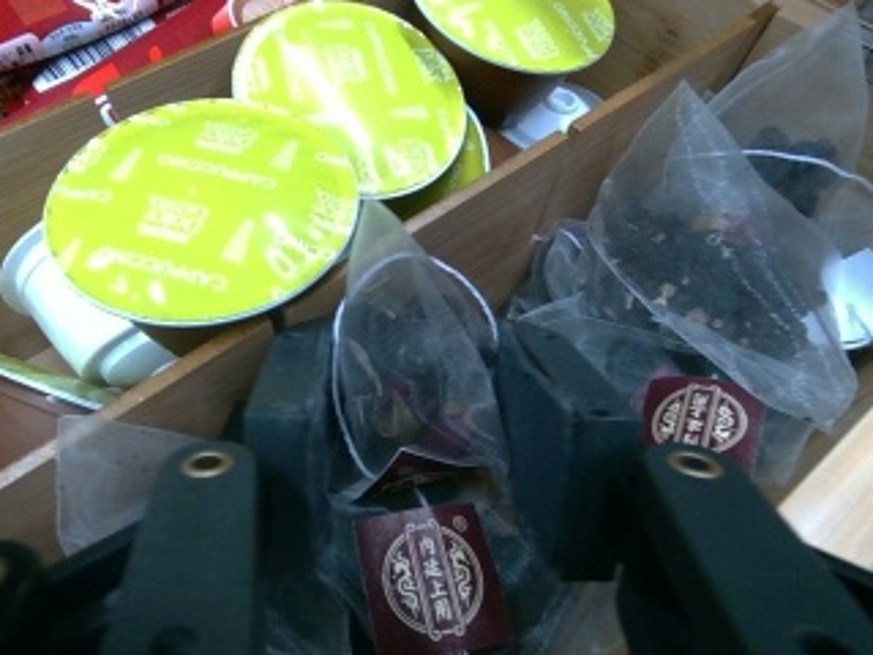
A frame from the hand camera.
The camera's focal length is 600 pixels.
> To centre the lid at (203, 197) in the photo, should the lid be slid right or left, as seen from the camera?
Right
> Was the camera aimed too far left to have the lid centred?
No
